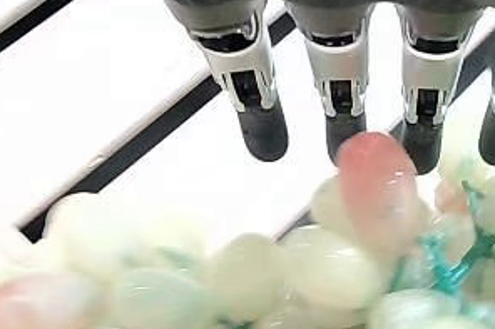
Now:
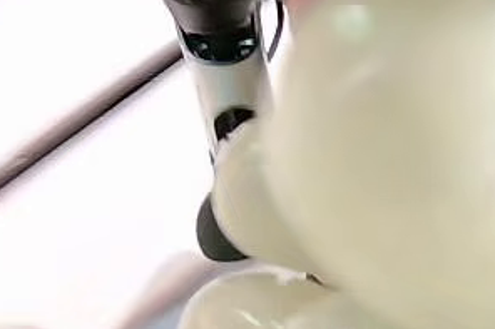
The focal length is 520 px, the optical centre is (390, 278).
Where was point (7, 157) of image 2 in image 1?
[81, 156]
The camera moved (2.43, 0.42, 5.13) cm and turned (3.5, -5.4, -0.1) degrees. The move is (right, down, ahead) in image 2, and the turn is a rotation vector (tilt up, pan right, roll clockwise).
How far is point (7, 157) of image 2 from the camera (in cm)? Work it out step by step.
Same point in image 1: (81, 156)
Lens distortion: small
Corrected for the turn = (81, 156) rotated by (-3.5, 5.4, 0.1) degrees = (147, 194)
Disparity in x = 147 - 7 = 140 px
Pixels from centre = 147 - 390 = -243 px
Depth = (focal length · move right - pixels from centre · move ahead) / disparity = (520 · 2.43 - (-243) · 5.13) / 140 = (1263.6 - (-1246.59)) / 140 = 2510.19 / 140 = 17.9 cm
